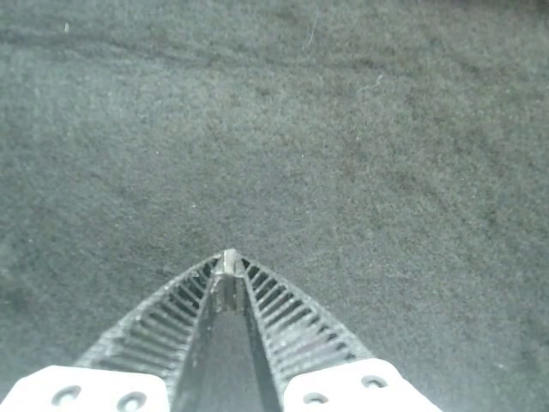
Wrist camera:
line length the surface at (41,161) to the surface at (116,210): 0.029m
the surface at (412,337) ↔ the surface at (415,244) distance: 0.034m
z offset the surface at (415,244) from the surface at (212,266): 0.024m
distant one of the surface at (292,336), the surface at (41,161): the surface at (41,161)
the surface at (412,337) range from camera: 0.140m
